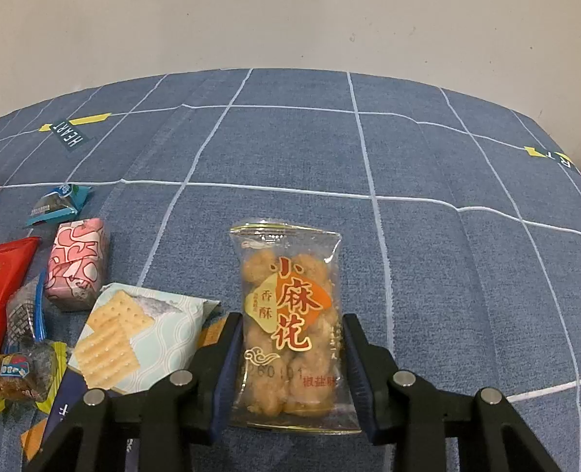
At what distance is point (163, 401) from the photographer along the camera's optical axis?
0.063 metres

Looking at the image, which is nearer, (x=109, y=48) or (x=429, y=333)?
(x=429, y=333)

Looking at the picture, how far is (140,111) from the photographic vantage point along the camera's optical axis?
0.935 feet

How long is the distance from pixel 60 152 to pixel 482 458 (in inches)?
14.98

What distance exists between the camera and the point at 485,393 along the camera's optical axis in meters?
0.062

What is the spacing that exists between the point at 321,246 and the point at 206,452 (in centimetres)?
10.2

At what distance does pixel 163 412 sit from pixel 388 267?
12.6 cm

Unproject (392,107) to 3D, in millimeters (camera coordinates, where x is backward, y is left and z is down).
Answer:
(-283, -108, -137)

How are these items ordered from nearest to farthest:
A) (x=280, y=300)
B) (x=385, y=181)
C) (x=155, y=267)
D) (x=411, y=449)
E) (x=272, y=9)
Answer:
(x=411, y=449)
(x=280, y=300)
(x=155, y=267)
(x=385, y=181)
(x=272, y=9)

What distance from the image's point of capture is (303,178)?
0.651 ft

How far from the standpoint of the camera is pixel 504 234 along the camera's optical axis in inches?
6.60

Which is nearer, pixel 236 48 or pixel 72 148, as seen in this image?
pixel 72 148

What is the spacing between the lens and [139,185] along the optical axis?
0.196 metres

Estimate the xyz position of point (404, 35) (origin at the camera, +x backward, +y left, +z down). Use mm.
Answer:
(-298, -145, -257)

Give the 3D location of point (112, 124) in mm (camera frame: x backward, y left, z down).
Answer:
(-270, 195, -124)

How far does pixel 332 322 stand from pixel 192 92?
313 mm

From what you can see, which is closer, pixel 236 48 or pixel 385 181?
pixel 385 181

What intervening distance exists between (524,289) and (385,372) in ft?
0.425

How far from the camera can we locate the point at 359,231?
16.7cm

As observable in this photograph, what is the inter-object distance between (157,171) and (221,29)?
25.0 cm

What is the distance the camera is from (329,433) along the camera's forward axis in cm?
9.6

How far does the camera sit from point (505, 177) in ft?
0.695

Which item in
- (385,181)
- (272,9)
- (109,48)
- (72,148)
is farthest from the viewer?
(109,48)
